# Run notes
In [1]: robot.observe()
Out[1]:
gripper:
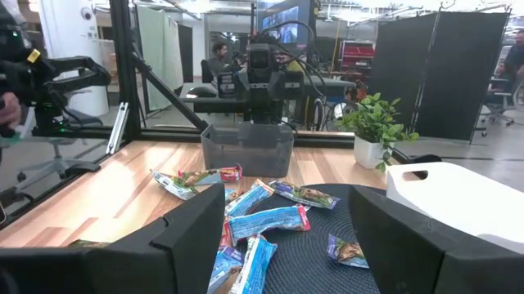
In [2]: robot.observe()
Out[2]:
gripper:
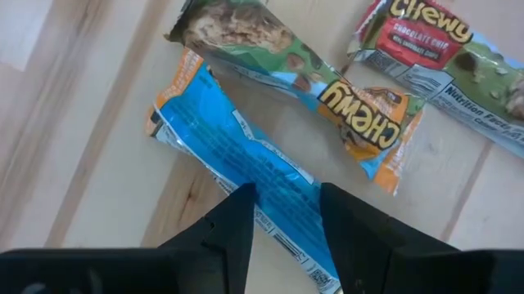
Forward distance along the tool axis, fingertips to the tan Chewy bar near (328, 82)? 0.6 centimetres
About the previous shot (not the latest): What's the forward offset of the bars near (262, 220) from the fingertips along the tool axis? 21.6 centimetres
